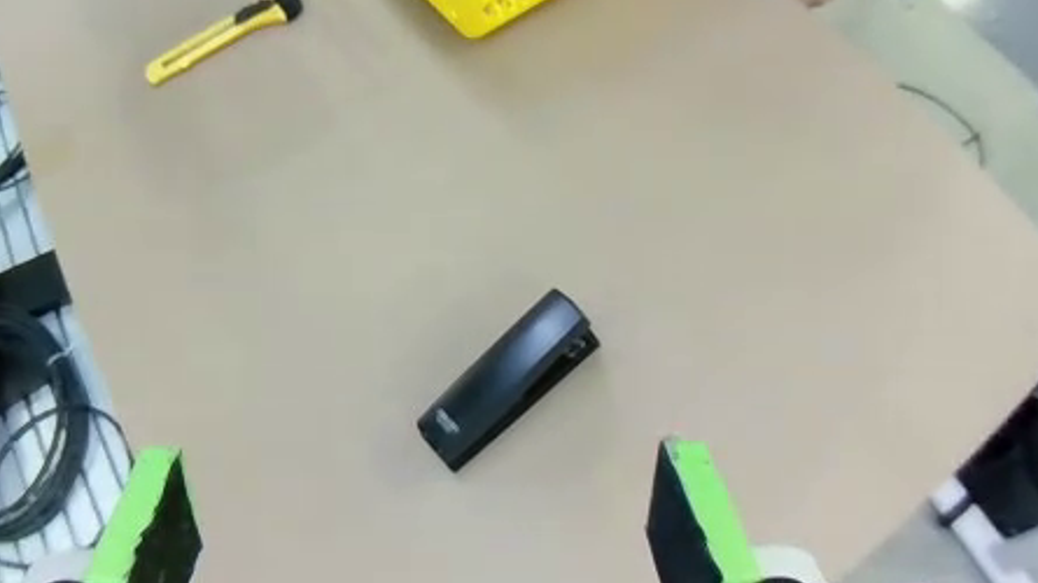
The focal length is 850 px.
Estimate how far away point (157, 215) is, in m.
0.62
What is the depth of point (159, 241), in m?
0.61
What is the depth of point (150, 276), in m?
0.59
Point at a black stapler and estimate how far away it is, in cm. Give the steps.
Location: (546, 343)
Opposite edges: (431, 448), (580, 313)
Span in the image = √((580 - 431)² + (448 - 313)²) = 201 px
Actual span ≈ 11.2 cm
Distance = focal length · actual span / span in the image = 850 · 11.2 / 201 = 47.4 cm
